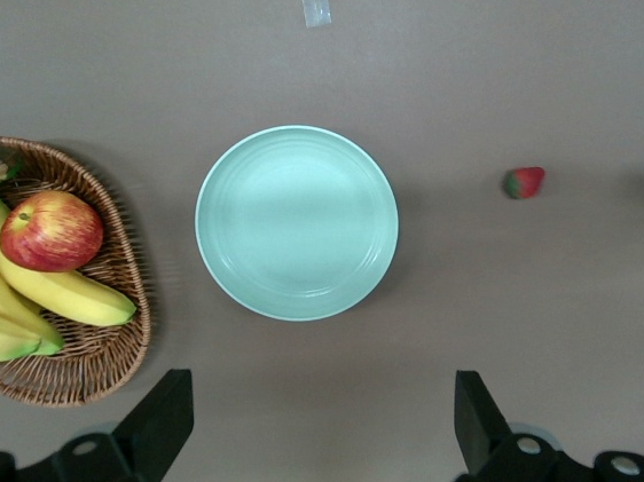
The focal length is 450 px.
Give your best guess for how wide the pale mint-green plate is. Answer in a sentence.
The real-world width of the pale mint-green plate is close to 19.6 centimeters.
Looking at the red strawberry, how wide is it? Answer in a sentence.
The physical width of the red strawberry comes out to 3.8 centimeters.
What distance is the pale mint-green plate from the camera at? Answer in a sentence.
The pale mint-green plate has a depth from the camera of 45.2 centimeters.
